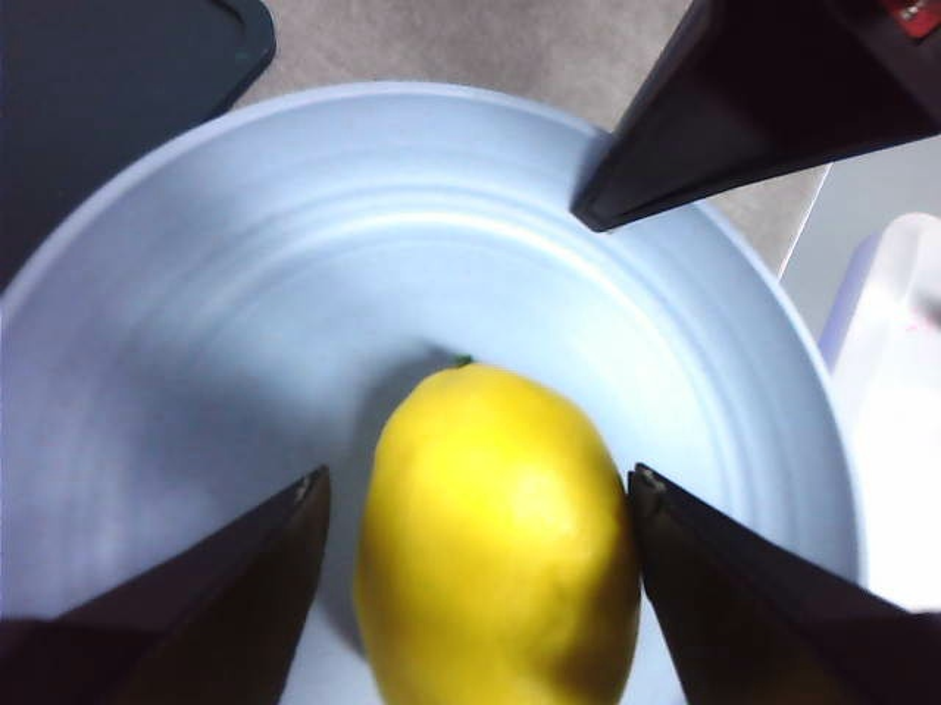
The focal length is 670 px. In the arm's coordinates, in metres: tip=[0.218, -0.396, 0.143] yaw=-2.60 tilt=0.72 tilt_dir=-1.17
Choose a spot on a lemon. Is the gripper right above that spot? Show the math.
Lemon: pixel (497, 591)
Going straight down, the gripper lands at: (481, 488)
Error right in the image ≈ 0.001 m
Error up in the image ≈ -0.019 m
Image right, in the arm's axes = (cos(yaw), sin(yaw)) = (cos(-2.60), sin(-2.60)) = (-0.857, -0.516)
Image up, in the arm's axes = (-sin(yaw), cos(yaw)) = (0.516, -0.857)
Move = error right · image right + error up · image up = 0.001 · (-0.857, -0.516) + (-0.019) · (0.516, -0.857) = (-0.011, 0.016) m
New position = tip + move = (0.218, -0.396) + (-0.011, 0.016) = (0.207, -0.380) m
Length of the move = √((-0.011)² + 0.016²) = 0.019 m
Lined up (within 0.02 m)? 0.019 < 0.02, so yes
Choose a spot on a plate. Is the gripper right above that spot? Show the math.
Plate: pixel (216, 334)
Going straight down, the gripper lands at: (481, 488)
Error right in the image ≈ -0.069 m
Error up in the image ≈ 0.050 m
Image right, in the arm's axes = (cos(yaw), sin(yaw)) = (cos(-2.60), sin(-2.60)) = (-0.857, -0.516)
Image up, in the arm's axes = (-sin(yaw), cos(yaw)) = (0.516, -0.857)
Move = error right · image right + error up · image up = -0.069 · (-0.857, -0.516) + 0.050 · (0.516, -0.857) = (0.085, -0.007) m
New position = tip + move = (0.218, -0.396) + (0.085, -0.007) = (0.303, -0.403) m
Length of the move = √(0.085² + (-0.007)²) = 0.085 m
Lined up (within 0.02 m)? 0.085 ≥ 0.02, so no
